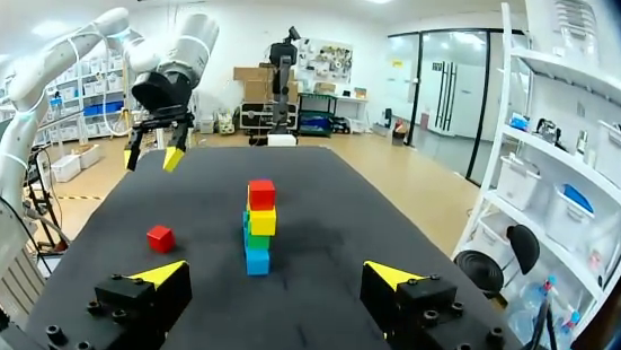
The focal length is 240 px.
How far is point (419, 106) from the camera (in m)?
3.825
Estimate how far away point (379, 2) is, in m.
3.098
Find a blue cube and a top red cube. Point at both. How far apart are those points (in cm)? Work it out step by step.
Blue cube: at (258, 257), depth ≈ 30.7 cm
Top red cube: at (260, 189), depth ≈ 29.7 cm
Offset in the image plane ≈ 9.3 cm
Depth offset = 30.7 - 29.7 = 1.0 cm
Distance = √(offset in the image plane² + depth offset²) = √(9.3² + 1.0²) = 9.4 cm
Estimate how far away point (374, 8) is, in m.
3.390
